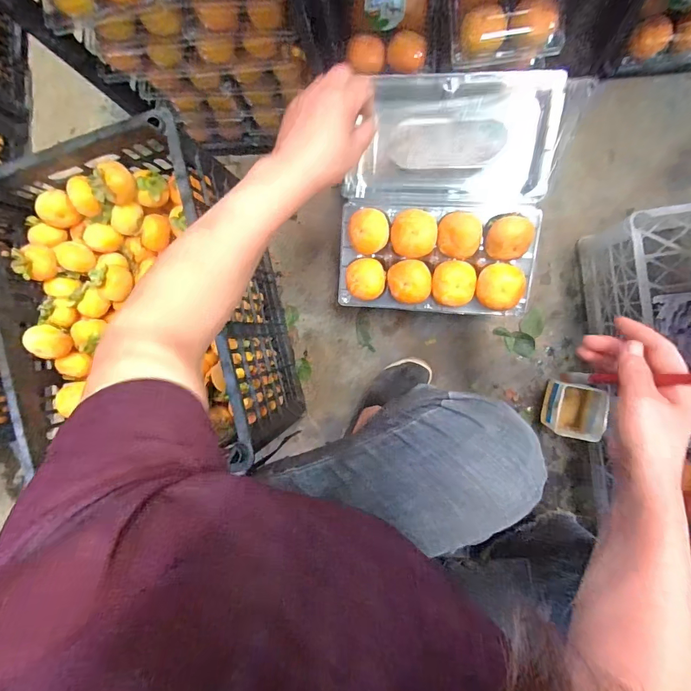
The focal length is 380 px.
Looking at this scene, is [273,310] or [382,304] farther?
[273,310]

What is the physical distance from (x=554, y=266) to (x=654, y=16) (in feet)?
1.287

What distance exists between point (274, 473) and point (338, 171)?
331 mm

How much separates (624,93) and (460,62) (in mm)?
323

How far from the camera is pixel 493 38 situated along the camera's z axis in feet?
1.682

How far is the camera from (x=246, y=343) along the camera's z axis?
1.997 feet

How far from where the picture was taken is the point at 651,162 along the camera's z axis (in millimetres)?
665

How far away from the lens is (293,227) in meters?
0.782

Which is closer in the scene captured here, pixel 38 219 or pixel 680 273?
pixel 680 273

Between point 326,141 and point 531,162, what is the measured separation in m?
0.290

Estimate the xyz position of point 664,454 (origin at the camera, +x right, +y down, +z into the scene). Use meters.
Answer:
(0.246, 0.084, 0.295)

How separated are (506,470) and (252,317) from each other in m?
0.484

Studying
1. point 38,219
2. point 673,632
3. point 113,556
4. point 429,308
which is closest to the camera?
point 113,556

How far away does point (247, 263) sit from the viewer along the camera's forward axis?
35.3 cm

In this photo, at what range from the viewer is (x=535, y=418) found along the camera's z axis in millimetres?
722

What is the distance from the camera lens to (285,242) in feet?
2.588

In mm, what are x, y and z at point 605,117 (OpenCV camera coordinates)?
(444, -390, 653)

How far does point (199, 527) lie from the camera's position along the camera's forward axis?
18.2 cm

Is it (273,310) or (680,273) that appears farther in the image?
(273,310)

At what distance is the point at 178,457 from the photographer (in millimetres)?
219

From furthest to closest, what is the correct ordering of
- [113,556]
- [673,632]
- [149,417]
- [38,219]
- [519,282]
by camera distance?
1. [38,219]
2. [519,282]
3. [673,632]
4. [149,417]
5. [113,556]

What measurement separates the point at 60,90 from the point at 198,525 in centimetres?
103.1

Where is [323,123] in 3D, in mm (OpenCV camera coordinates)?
(-19, -196, 338)
